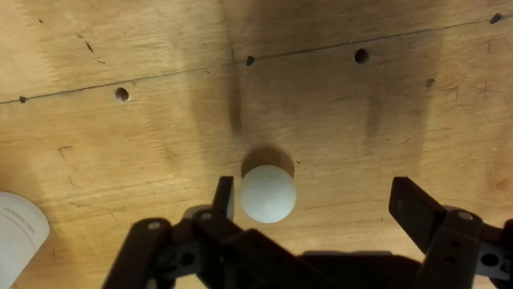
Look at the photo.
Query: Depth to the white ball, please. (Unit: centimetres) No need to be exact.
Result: 19 centimetres
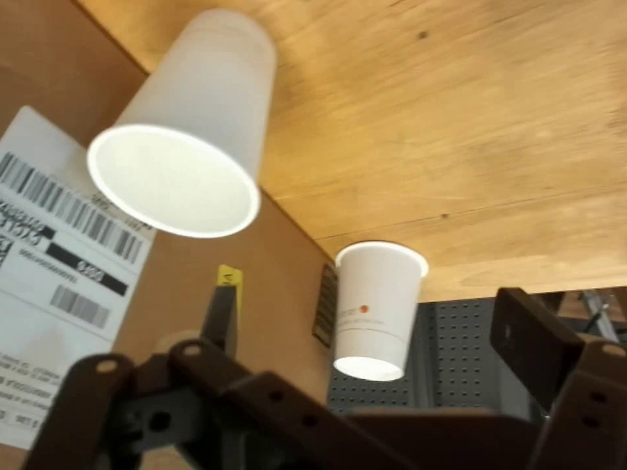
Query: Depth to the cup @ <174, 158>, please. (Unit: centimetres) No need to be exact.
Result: 28 centimetres
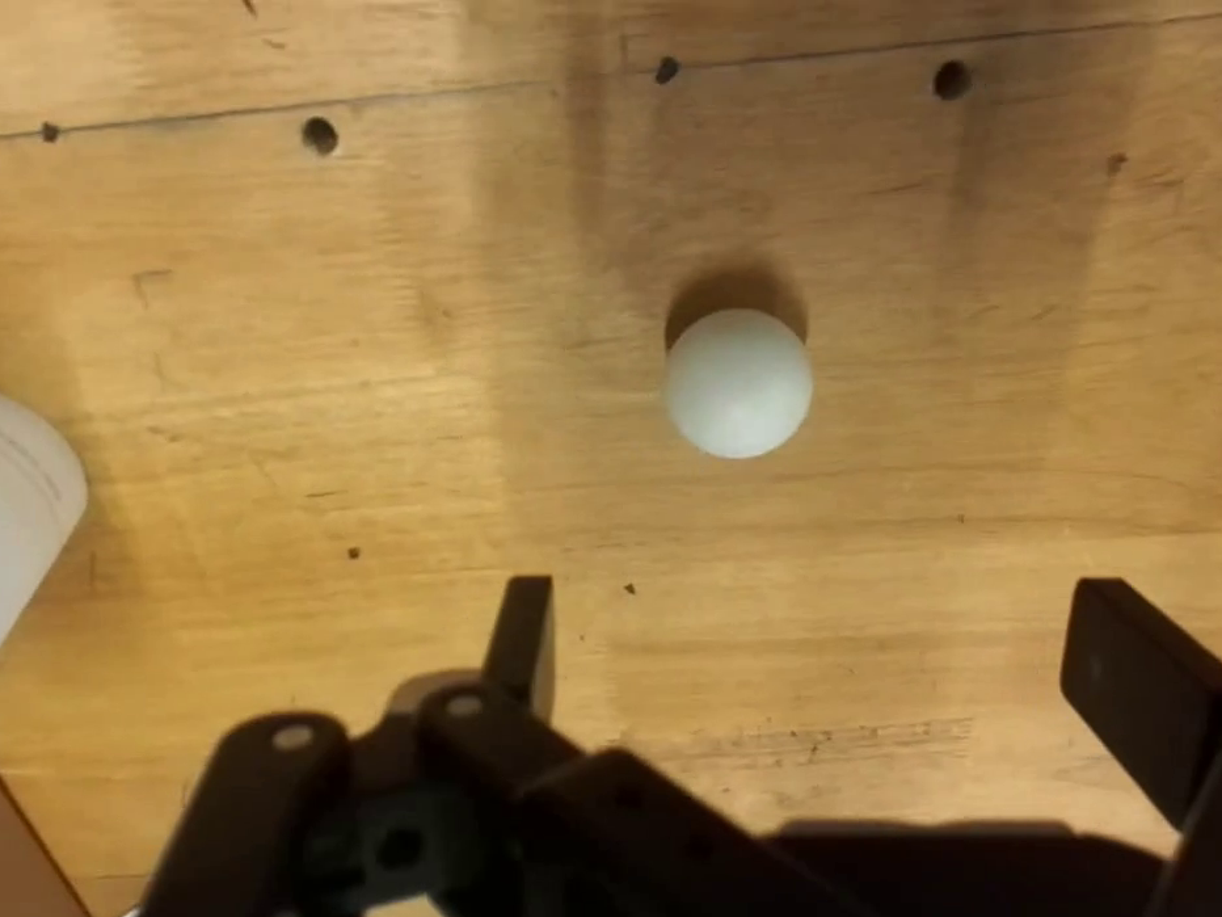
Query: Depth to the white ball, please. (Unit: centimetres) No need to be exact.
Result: 24 centimetres
